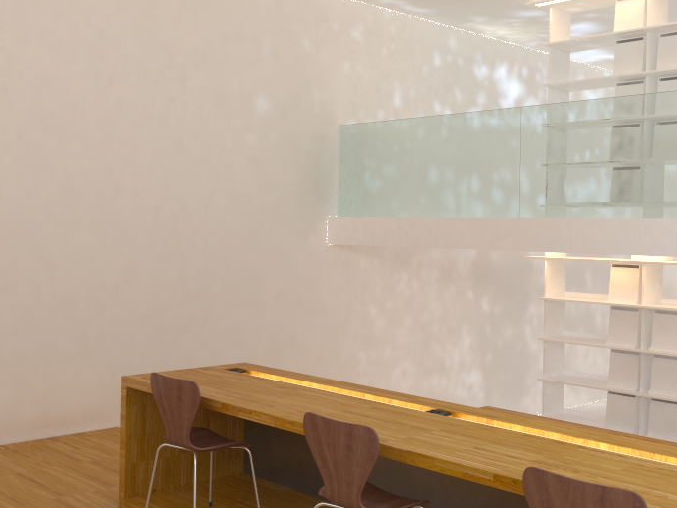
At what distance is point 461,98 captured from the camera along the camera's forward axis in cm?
839

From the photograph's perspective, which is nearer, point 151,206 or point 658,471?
point 658,471

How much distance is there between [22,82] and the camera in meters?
5.53

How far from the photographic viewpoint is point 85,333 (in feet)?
19.3

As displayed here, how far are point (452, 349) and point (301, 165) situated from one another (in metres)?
2.52

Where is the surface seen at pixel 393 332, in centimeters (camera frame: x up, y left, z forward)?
(-69, -49, 786)

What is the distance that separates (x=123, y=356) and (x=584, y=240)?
10.3ft

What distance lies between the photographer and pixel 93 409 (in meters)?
5.93

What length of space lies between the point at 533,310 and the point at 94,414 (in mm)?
4996

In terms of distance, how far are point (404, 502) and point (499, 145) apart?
3.45 metres

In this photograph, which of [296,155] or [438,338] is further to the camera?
[438,338]

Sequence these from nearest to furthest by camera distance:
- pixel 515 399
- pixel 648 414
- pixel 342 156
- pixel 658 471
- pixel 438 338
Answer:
pixel 658 471 < pixel 648 414 < pixel 342 156 < pixel 438 338 < pixel 515 399

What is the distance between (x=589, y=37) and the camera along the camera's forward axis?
6743mm

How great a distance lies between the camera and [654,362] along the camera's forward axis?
21.4 feet

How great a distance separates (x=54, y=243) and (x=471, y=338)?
4341mm

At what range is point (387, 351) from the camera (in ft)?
25.6

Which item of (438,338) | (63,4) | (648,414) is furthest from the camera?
(438,338)

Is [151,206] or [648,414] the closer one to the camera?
[151,206]

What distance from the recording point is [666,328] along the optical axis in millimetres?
6436

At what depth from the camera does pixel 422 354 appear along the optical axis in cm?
813

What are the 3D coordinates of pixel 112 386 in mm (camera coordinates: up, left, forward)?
(-890, 1511, 6027)

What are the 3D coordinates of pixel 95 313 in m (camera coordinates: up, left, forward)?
(-0.39, 1.60, 5.92)

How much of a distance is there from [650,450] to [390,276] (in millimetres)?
4807
